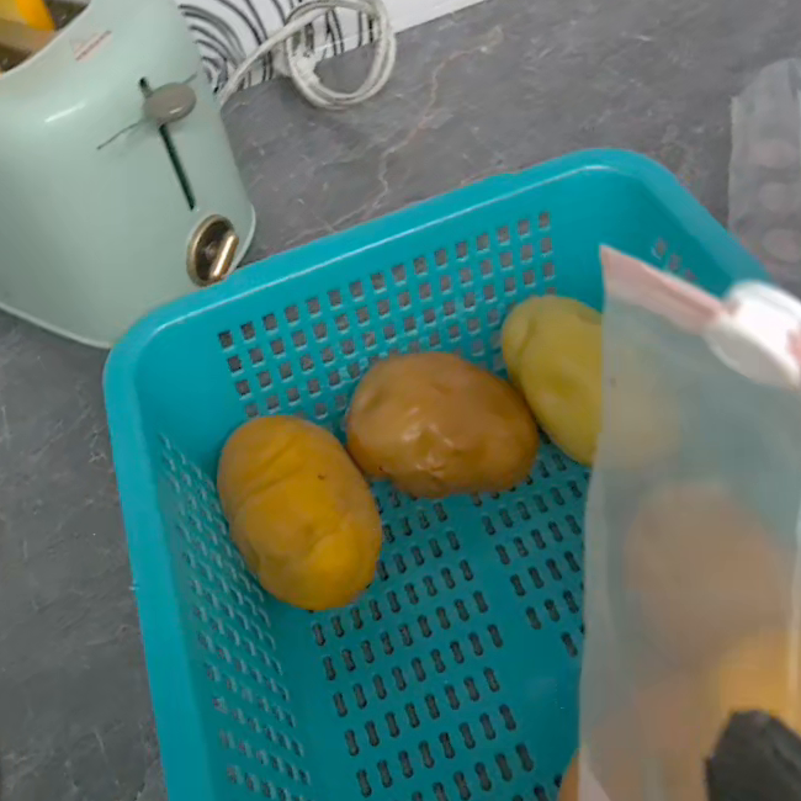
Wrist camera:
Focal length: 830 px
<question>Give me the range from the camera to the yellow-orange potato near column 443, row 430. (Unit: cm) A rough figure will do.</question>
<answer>Maybe 36 centimeters.</answer>
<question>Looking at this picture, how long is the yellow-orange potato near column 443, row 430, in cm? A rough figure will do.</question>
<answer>8 centimeters.</answer>
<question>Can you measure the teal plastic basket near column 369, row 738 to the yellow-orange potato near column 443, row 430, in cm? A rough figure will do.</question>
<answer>roughly 12 centimeters</answer>
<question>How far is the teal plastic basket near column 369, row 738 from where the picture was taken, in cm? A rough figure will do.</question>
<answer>Around 34 centimeters.</answer>
